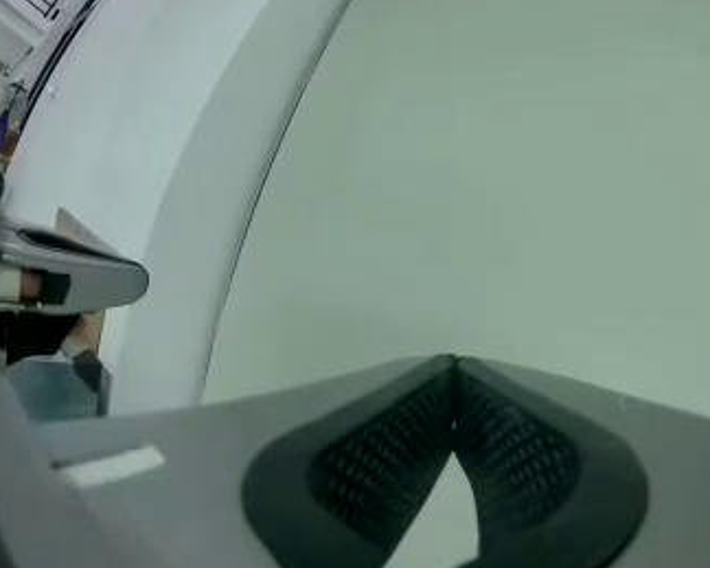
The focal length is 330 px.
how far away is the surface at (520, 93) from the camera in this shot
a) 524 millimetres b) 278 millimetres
a)

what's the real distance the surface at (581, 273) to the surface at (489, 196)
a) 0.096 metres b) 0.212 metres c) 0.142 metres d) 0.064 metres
b)

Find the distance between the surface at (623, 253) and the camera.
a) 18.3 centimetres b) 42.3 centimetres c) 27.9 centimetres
b)

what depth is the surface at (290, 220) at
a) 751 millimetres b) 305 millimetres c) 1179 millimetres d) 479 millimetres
a)

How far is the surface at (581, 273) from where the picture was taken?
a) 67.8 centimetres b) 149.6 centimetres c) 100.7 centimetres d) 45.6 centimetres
d)

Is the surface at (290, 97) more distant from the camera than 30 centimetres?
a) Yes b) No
a)

